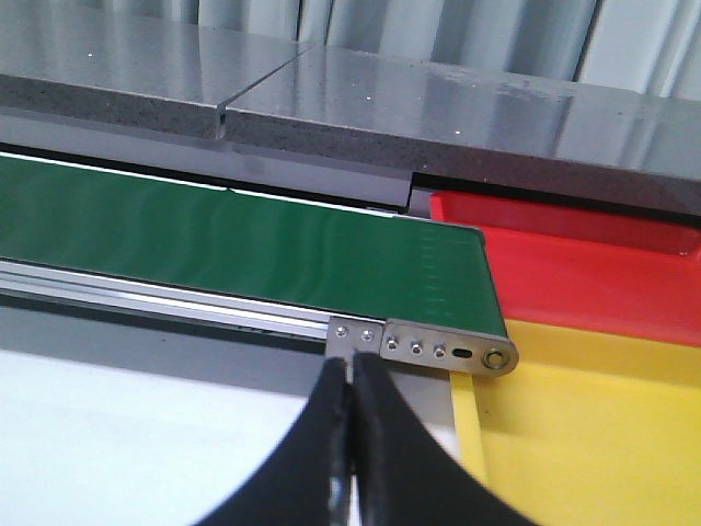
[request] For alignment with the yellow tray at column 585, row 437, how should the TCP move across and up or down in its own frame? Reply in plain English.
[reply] Move 14.8 centimetres right and 16.4 centimetres down.
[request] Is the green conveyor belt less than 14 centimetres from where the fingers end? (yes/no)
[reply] no
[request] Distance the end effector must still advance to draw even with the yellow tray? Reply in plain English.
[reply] Looks like 18.8 centimetres.
